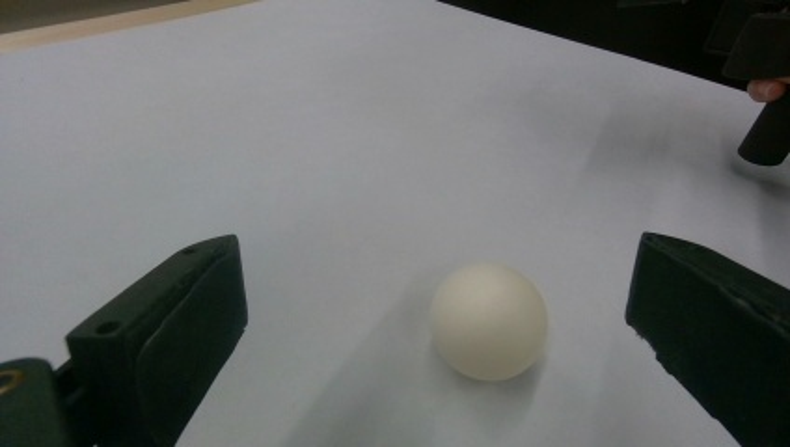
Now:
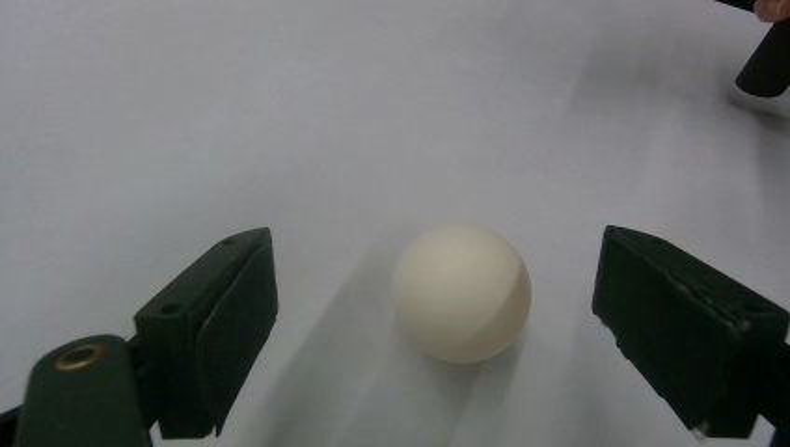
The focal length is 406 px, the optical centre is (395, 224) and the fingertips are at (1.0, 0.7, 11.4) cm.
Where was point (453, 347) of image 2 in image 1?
[484, 363]
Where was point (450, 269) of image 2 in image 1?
[480, 296]
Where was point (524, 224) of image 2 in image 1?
[545, 268]
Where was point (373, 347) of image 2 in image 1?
[410, 367]
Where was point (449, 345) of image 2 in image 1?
[480, 361]
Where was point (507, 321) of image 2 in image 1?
[530, 340]
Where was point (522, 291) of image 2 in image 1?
[542, 319]
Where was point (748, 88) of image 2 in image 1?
[749, 157]
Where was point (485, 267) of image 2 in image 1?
[510, 295]
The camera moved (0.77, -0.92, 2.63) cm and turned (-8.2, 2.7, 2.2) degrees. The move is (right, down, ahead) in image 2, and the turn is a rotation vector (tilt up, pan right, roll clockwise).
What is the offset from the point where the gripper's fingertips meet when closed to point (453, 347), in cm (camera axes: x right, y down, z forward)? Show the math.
Same point in image 1: (484, 363)
Lens distortion: small
Without the rotation = (484, 363) rotated by (8.2, -2.7, -2.2) degrees = (465, 297)
Disparity in y = 297 - 347 = -50 px
Pixels from centre = 297 - 224 = 73 px
Depth = (focal length * move down - pixels from centre * move ahead) / disparity = (406 * (-0.92) - 73 * 2.63) / (-50) = (-373.52 - 191.99) / (-50) = -565.51 / (-50) = 11.3 cm
Right of the camera = (x - centre x) * depth / focal length = (453 - 395) * 11.3 / 406 = 1.6 cm
Down from the camera = (y - centre y) * depth / focal length = (347 - 224) * 11.3 / 406 = 3.4 cm
Offset = (right, down, depth) - fingertips = (1.6, 3.4, 11.3) - (1.0, 0.7, 11.4) = (0.6, 2.7, -0.1) cm
Between the fingers? no
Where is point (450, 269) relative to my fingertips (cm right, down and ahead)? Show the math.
Same point in image 1: (480, 296)
Lens distortion: small
Without the rotation = (480, 296) rotated by (8.2, -2.7, -2.2) degrees = (461, 234)
Disparity in y = 234 - 269 = -35 px
Pixels from centre = 234 - 224 = 10 px
Depth = (focal length * move down - pixels from centre * move ahead) / disparity = (406 * (-0.92) - 10 * 2.63) / (-35) = (-373.52 - 26.3) / (-35) = -399.82 / (-35) = 11.4 cm
Right of the camera = (x - centre x) * depth / focal length = (450 - 395) * 11.4 / 406 = 1.5 cm
Down from the camera = (y - centre y) * depth / focal length = (269 - 224) * 11.4 / 406 = 1.3 cm
Offset = (right, down, depth) - fingertips = (1.5, 1.3, 11.4) - (1.0, 0.7, 11.4) = (0.5, 0.6, 0.0) cm
Between the fingers? yes
